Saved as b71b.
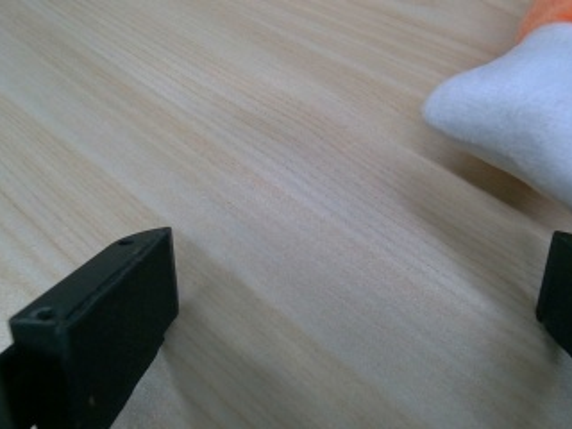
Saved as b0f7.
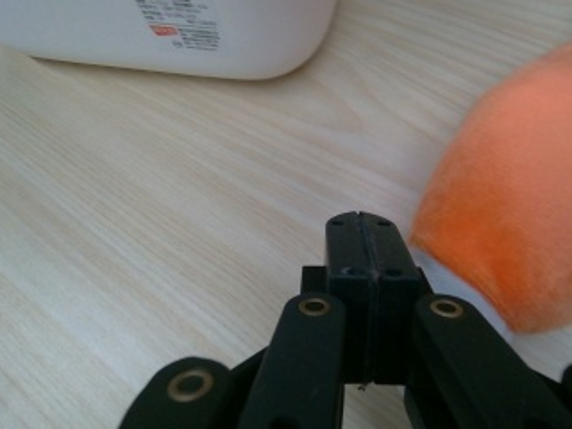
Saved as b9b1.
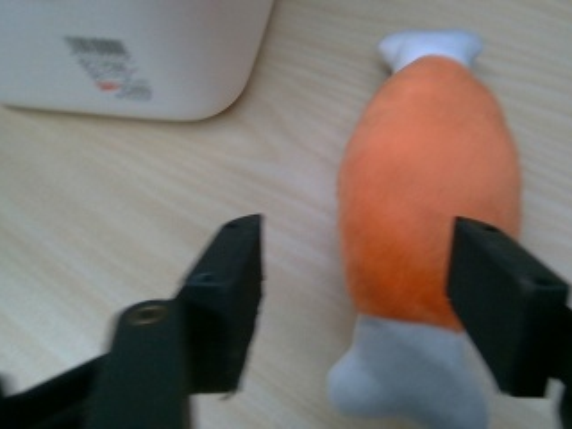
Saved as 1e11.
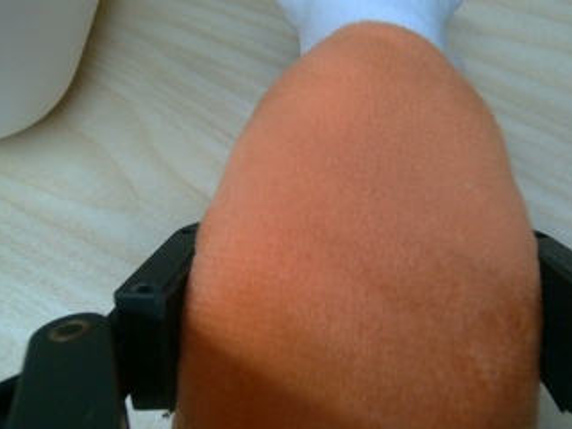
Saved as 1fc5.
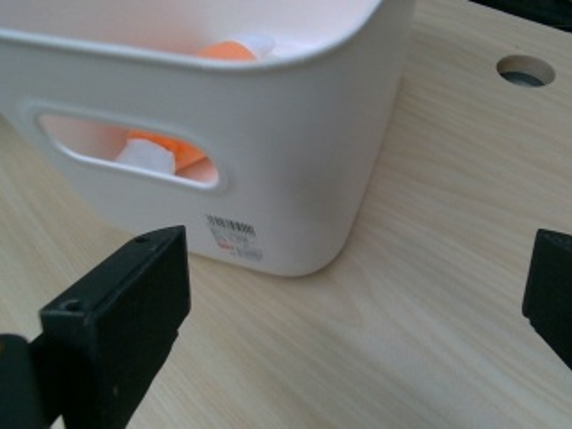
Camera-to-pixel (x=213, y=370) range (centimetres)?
~20.9 centimetres.

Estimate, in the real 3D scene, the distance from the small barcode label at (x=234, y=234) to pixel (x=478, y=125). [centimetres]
~21.4 centimetres.

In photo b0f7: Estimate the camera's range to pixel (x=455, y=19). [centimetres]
~18.1 centimetres.

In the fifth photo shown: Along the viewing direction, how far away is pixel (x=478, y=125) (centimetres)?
~29.1 centimetres.

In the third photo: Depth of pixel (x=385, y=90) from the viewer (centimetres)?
~16.6 centimetres.

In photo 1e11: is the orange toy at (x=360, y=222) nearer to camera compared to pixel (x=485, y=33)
Yes.

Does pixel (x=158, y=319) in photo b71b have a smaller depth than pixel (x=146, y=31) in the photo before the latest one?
Yes.

